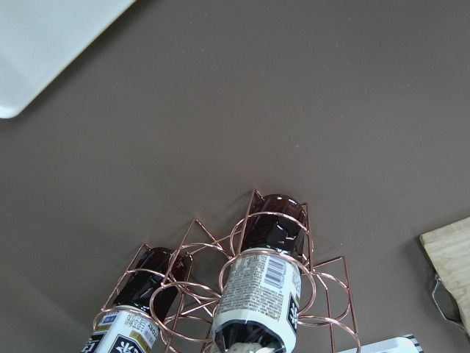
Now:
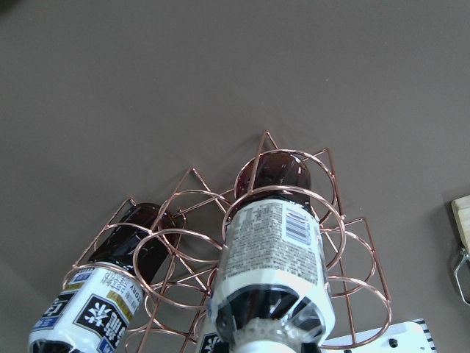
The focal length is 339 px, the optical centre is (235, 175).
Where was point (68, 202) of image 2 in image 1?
[95, 250]
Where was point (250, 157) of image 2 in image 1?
[244, 209]
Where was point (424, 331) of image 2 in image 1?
[415, 345]
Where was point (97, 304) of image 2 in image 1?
[122, 342]
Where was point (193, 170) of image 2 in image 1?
[197, 221]
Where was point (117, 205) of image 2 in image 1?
[135, 250]
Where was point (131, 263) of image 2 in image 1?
[147, 306]
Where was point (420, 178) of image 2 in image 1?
[390, 218]
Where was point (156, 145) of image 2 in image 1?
[164, 202]
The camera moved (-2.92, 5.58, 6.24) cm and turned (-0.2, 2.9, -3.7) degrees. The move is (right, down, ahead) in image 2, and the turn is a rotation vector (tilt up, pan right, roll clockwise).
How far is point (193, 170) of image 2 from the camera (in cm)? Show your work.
In image 1: (197, 221)
Lens distortion: small
Corrected for the turn = (197, 221) rotated by (0.2, -2.9, 3.7) degrees = (177, 217)
Disparity in y = 217 - 170 = 47 px
Pixels from centre = 217 - 175 = 42 px
Depth = (focal length * move down - pixels from centre * move ahead) / disparity = (339 * 5.58 - 42 * 6.24) / 47 = (1891.62 - 262.08) / 47 = 1629.54 / 47 = 34.7 cm
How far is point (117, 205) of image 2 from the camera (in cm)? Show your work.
In image 1: (135, 250)
Lens distortion: small
Corrected for the turn = (135, 250) rotated by (0.2, -2.9, 3.7) degrees = (111, 243)
Disparity in y = 243 - 205 = 38 px
Pixels from centre = 243 - 175 = 68 px
Depth = (focal length * move down - pixels from centre * move ahead) / disparity = (339 * 5.58 - 68 * 6.24) / 38 = (1891.62 - 424.32) / 38 = 1467.3 / 38 = 38.6 cm
